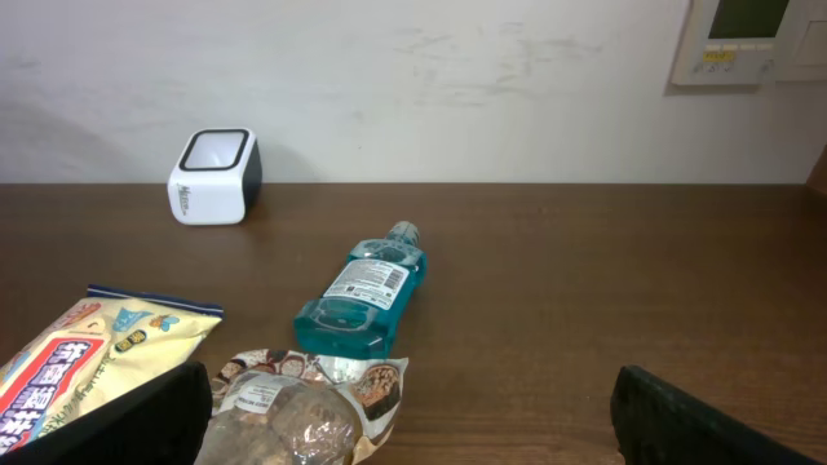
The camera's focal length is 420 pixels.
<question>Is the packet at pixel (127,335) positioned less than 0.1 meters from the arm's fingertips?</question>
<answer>no</answer>
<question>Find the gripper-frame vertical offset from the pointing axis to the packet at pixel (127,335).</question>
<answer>0.121 meters down</answer>
